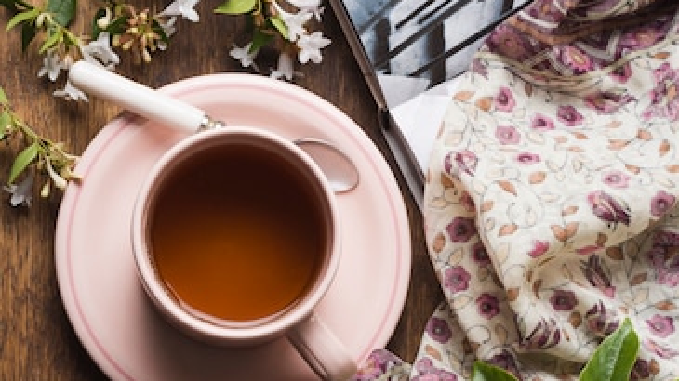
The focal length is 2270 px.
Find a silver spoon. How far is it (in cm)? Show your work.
Position in the image: (196, 116)
Edge pixels: (73, 75), (356, 175)
Size in the image = √((356 − 73)² + (175 − 75)²) = 300 px
Actual size ≈ 12.9 cm
Distance from the camera = focal length × actual size / size in the image = 2270 × 12.9 / 300 = 97.6 cm
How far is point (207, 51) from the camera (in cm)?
101.7
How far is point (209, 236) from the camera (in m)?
0.977
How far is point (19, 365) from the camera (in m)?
0.988
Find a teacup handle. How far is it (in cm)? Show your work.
Position in the image: (322, 352)
Edge pixels: (298, 324), (348, 380)
Size in the image = √((348 − 298)² + (380 − 324)²) = 75 px
Actual size ≈ 3.2 cm
Distance from the camera = focal length × actual size / size in the image = 2270 × 3.2 / 75 = 96.9 cm
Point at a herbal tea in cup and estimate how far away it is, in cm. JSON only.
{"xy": [242, 244], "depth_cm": 98.1}
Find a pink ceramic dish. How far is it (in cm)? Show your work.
Position in the image: (175, 354)
Edge pixels: (75, 328), (399, 194)
Size in the image = √((399 − 75)² + (328 − 194)²) = 351 px
Actual size ≈ 15.2 cm
Distance from the camera = focal length × actual size / size in the image = 2270 × 15.2 / 351 = 98.3 cm
